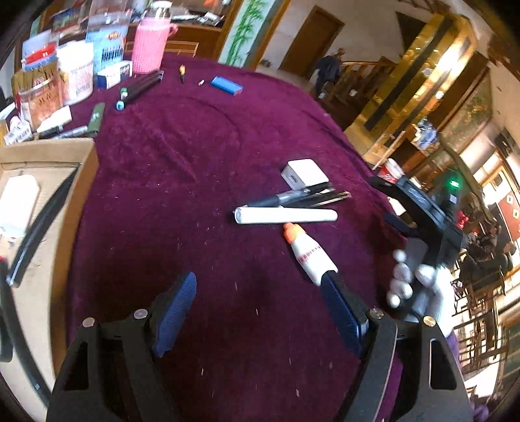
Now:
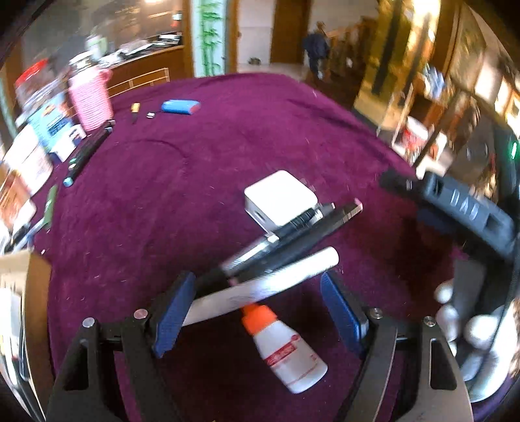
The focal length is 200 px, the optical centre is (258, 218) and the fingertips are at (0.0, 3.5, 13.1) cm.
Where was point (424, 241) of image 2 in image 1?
[384, 234]
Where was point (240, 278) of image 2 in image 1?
[287, 206]
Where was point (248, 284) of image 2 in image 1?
[290, 209]
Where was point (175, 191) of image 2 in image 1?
[231, 146]
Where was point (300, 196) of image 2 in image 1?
[320, 174]
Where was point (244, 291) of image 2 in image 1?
[287, 213]
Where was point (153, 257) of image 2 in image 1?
[217, 182]
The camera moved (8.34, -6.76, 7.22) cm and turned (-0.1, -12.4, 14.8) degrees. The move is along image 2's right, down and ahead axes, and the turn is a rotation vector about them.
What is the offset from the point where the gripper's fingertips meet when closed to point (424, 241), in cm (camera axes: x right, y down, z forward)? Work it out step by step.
Same point in image 1: (384, 234)
Lens distortion: too large to triangulate
Depth by eye ≈ 17.4 cm
Right of the camera ≈ 19.5 cm
Down from the camera ≈ 2.8 cm
From the fingertips = (right, down, depth) - fingertips = (19.5, 2.8, 17.4) - (0.0, 3.5, 13.1) = (19.5, -0.7, 4.3) cm
Would the fingertips close on that exact spot? no
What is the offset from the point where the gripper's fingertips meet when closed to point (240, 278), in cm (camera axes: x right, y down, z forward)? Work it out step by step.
Same point in image 1: (287, 206)
Lens distortion: small
Without the rotation = (287, 206) rotated by (0.1, 12.4, -14.8) degrees = (328, 192)
Disparity in x = 328 - 240 = 88 px
Pixels from centre = 328 - 258 = 70 px
Depth = (focal length * move right - pixels from centre * move ahead) / disparity = (200 * 8.34 - 70 * 7.22) / 88 = (1668 - 505.4) / 88 = 1162.6 / 88 = 13.2 cm
Right of the camera = (x - centre x) * depth / focal length = (240 - 258) * 13.2 / 200 = -1.2 cm
Down from the camera = (y - centre y) * depth / focal length = (278 - 218) * 13.2 / 200 = 4.0 cm
From the fingertips = (right, down, depth) - fingertips = (-1.2, 4.0, 13.2) - (0.0, 3.5, 13.1) = (-1.2, 0.5, 0.1) cm
Would the fingertips close on that exact spot? yes
